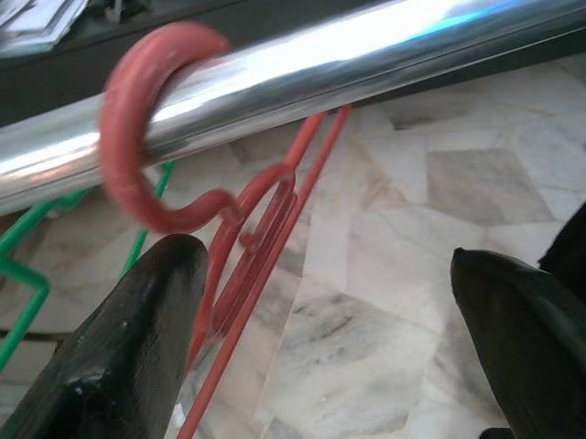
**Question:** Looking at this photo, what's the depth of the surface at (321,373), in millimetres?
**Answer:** Depth: 852mm.

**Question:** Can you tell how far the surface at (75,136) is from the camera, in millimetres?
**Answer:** Depth: 90mm.

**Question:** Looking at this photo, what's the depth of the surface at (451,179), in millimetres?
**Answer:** Roughly 1014mm.

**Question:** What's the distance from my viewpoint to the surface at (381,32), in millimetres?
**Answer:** The camera is 92mm from the surface at (381,32).

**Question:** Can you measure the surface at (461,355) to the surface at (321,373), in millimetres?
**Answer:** Roughly 307mm.

